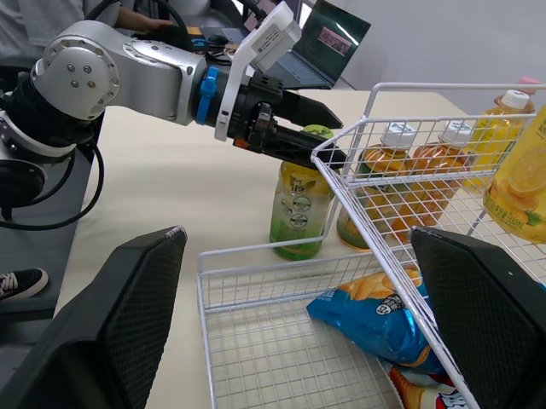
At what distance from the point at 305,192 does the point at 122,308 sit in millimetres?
257

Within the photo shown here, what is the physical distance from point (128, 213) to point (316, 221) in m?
0.227

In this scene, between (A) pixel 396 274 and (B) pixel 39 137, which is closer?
(A) pixel 396 274

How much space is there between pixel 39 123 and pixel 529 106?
0.589m

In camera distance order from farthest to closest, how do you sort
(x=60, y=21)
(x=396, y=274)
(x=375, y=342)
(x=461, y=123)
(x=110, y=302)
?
(x=60, y=21) → (x=461, y=123) → (x=375, y=342) → (x=396, y=274) → (x=110, y=302)

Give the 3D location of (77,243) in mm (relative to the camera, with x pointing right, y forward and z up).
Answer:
(-213, 357, -40)

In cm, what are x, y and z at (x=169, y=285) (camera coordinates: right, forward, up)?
(-2.7, 8.6, -2.0)

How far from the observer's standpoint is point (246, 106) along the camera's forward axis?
0.274 metres

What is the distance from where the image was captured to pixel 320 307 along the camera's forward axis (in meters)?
0.301

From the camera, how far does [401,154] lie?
331 mm

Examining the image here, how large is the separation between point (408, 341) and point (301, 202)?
0.498 feet

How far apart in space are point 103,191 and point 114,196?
18 mm

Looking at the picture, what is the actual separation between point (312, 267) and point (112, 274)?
31.4 cm

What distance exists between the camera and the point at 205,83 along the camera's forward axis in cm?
26.8

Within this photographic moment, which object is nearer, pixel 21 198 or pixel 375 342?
pixel 375 342

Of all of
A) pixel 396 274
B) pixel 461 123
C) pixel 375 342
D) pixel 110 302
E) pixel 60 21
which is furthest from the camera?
pixel 60 21

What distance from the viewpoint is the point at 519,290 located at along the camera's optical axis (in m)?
0.063

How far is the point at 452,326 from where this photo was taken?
3.17 inches

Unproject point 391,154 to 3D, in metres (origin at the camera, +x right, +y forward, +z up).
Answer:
(0.116, 0.331, 0.052)

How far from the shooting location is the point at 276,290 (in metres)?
0.339

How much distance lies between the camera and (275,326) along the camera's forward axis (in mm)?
309

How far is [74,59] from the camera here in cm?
23.6

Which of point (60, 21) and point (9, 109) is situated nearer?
point (9, 109)
